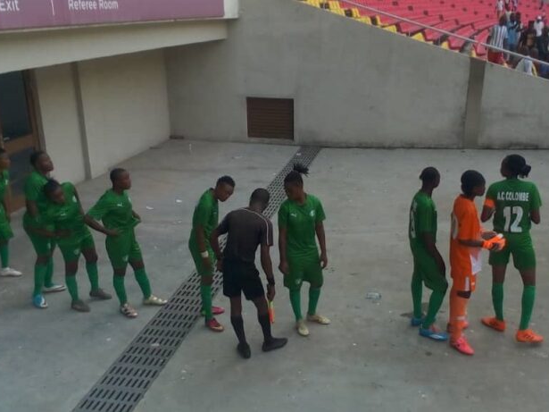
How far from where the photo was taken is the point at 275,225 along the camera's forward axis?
25.3ft

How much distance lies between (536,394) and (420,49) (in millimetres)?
7863

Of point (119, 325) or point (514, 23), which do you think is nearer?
point (119, 325)

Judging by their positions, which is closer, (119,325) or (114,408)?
(114,408)

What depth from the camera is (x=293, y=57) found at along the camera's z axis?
11.4 meters

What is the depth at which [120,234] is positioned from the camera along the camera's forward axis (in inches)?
200

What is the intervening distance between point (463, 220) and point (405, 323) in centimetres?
126

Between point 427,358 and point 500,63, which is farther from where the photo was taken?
point 500,63

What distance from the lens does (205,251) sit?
484 centimetres

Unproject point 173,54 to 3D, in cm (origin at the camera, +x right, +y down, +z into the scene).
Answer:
(-207, -310, 1211)

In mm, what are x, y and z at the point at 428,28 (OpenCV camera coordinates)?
(3011, -3463, 11305)

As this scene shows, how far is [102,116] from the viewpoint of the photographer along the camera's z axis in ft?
33.1

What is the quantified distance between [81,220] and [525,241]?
376 cm

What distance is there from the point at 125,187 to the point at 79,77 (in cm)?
509

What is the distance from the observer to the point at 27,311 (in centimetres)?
557

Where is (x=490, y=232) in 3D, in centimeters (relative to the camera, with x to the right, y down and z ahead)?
(166, 21, 445)

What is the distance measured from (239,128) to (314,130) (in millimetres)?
1604

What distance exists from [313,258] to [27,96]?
18.4ft

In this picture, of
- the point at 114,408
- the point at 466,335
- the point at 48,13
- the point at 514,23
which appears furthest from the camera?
the point at 514,23

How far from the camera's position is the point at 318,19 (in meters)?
11.1

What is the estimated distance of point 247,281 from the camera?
14.7ft

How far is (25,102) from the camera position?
27.5 feet

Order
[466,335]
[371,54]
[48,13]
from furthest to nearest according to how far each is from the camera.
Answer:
[371,54], [48,13], [466,335]
